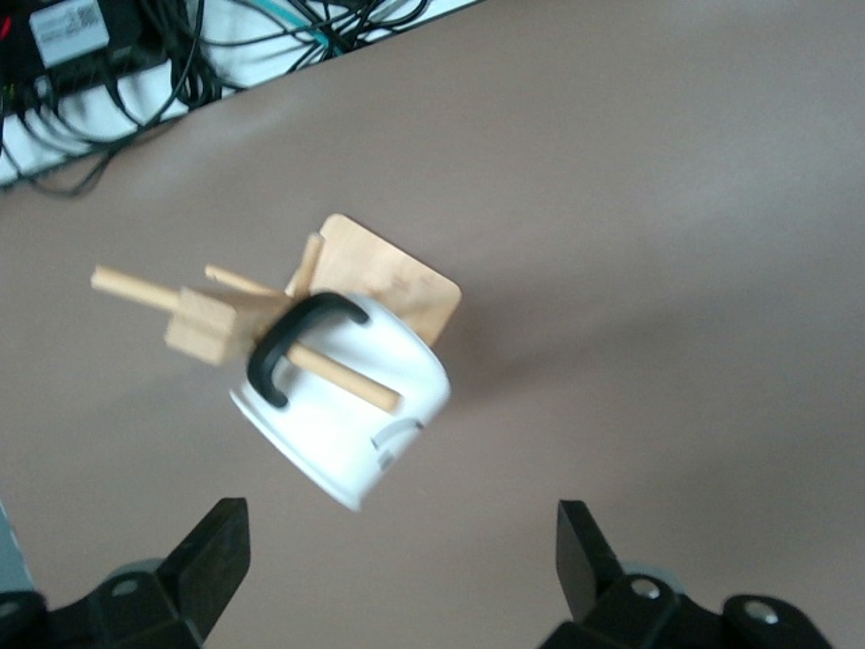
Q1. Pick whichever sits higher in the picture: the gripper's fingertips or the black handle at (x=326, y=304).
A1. The black handle at (x=326, y=304)

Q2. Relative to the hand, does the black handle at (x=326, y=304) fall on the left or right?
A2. left

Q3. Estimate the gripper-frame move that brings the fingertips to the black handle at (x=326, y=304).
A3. Left 0.041 meters, then up 0.067 meters, then forward 0.084 meters

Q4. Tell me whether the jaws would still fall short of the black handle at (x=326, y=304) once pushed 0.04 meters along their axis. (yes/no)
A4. Yes

